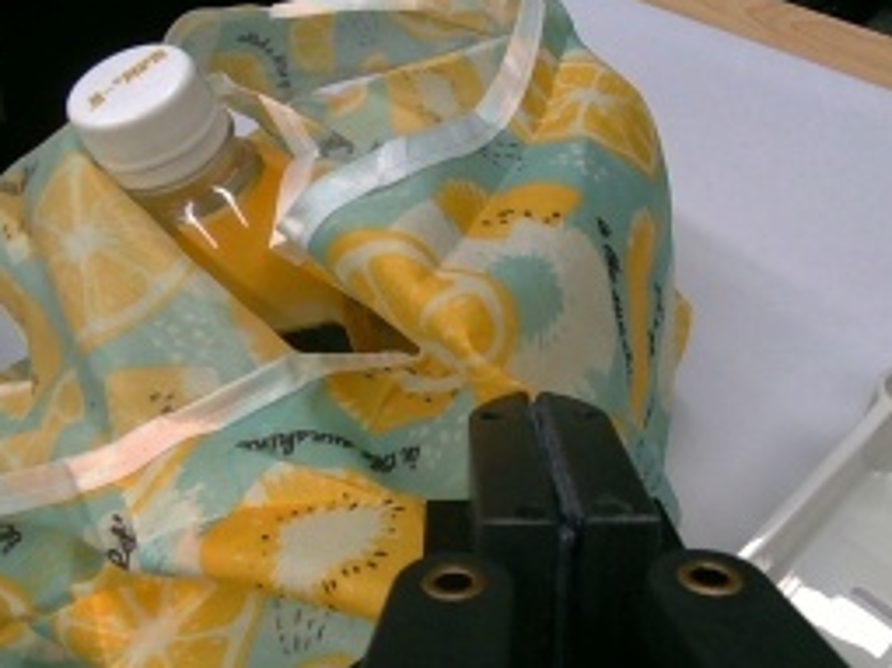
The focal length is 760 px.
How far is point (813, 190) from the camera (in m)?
0.33
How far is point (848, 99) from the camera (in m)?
0.36
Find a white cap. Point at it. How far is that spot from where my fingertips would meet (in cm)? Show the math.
Where the fingertips would meet: pixel (527, 446), depth ≈ 11.2 cm
White cap: pixel (152, 124), depth ≈ 15.7 cm
Forward = object depth - fingertip depth = 15.7 - 11.2 = 4.5 cm
Right of the fingertips ≈ -7.4 cm
Down from the fingertips ≈ -6.4 cm
Distance = sqrt(forward^2 + right^2 + down^2) = sqrt(4.5^2 + (-7.4)^2 + (-6.4)^2) = 10.8 cm
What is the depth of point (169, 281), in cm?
15.6
